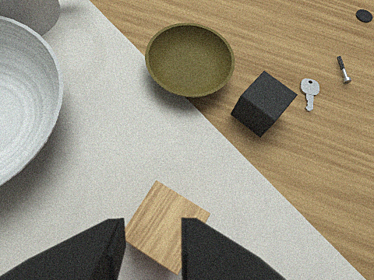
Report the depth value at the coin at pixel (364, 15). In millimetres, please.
311 mm
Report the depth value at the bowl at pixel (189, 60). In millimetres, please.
258 mm
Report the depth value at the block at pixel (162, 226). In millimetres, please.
163 mm
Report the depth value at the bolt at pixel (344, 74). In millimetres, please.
272 mm
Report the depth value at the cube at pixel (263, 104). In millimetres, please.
214 mm
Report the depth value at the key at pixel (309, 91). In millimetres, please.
262 mm
